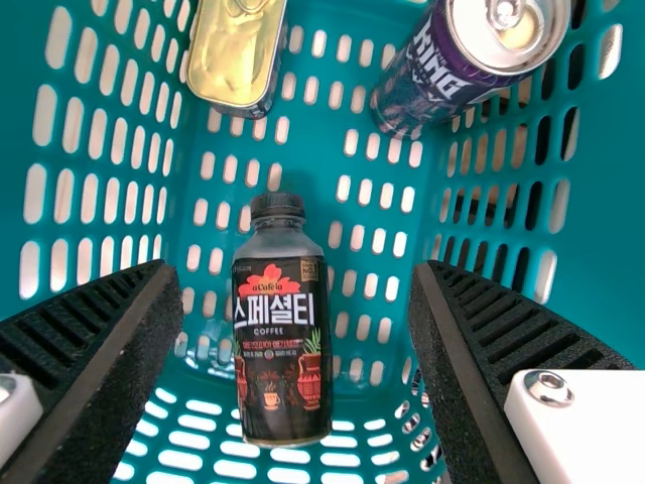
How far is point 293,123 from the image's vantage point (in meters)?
0.310

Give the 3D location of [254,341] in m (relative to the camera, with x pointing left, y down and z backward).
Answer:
(0.042, 0.065, -0.243)

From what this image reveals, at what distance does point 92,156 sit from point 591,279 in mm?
236

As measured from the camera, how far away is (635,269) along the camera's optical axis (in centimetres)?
13.7

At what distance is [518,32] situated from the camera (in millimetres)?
168

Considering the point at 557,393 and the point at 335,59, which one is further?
the point at 335,59

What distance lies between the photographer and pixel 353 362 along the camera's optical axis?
1.070 ft

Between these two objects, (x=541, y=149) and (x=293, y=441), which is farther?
(x=293, y=441)

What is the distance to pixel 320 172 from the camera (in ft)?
1.031

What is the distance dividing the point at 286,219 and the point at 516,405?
219 mm

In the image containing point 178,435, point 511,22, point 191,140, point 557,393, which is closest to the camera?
point 557,393

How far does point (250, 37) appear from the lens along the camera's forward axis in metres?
0.256

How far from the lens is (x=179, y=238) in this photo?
1.012 ft

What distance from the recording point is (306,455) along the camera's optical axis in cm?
26.4

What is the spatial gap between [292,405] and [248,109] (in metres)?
0.196

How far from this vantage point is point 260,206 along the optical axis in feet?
0.897

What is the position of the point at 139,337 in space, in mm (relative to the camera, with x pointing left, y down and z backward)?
(42, 23, -90)

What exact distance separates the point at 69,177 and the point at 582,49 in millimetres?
249

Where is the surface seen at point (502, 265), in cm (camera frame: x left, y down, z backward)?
(-9.9, 1.6, -21.6)

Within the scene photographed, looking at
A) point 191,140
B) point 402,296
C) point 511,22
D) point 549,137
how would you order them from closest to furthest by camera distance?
point 511,22 → point 549,137 → point 191,140 → point 402,296

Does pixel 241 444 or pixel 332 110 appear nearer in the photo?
pixel 241 444

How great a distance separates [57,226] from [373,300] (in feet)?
0.740

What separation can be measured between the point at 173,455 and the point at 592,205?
264mm
